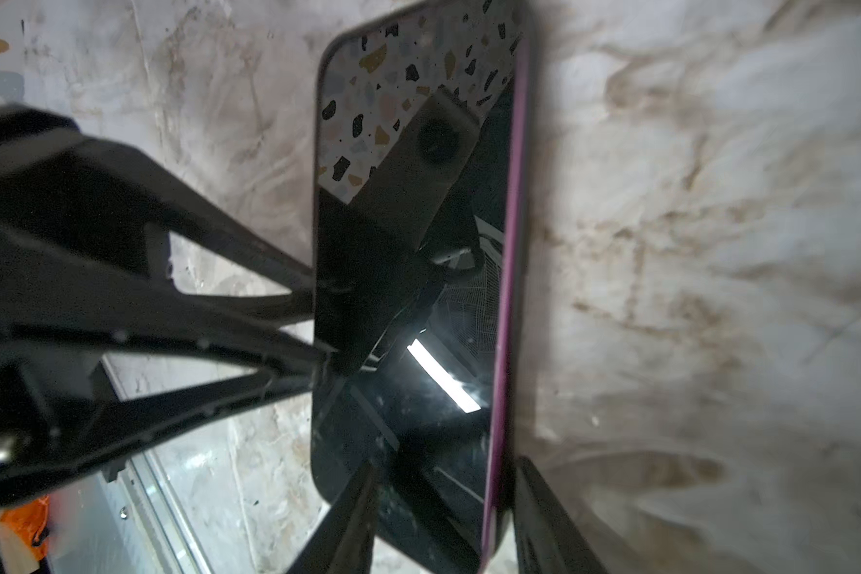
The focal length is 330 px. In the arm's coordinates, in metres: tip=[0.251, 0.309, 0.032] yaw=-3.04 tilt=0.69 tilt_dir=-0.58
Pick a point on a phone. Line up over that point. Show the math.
Phone: pixel (427, 78)
Where the gripper would land: (456, 462)
Gap right in the image ≈ -0.008 m
Gap up in the image ≈ 0.109 m
Image right, in the arm's axes = (cos(yaw), sin(yaw)) = (cos(-3.04), sin(-3.04)) = (-0.995, -0.101)
Image up, in the arm's axes = (-sin(yaw), cos(yaw)) = (0.101, -0.995)
Move = gap right · image right + gap up · image up = -0.008 · (-0.995, -0.101) + 0.109 · (0.101, -0.995) = (0.019, -0.108) m
New position = tip + move = (0.251, 0.309) + (0.019, -0.108) = (0.270, 0.201) m
Distance to move = √(0.019² + (-0.108)²) = 0.110 m
Lined up before moving (within 0.02 m)? 0.110 ≥ 0.02, so no
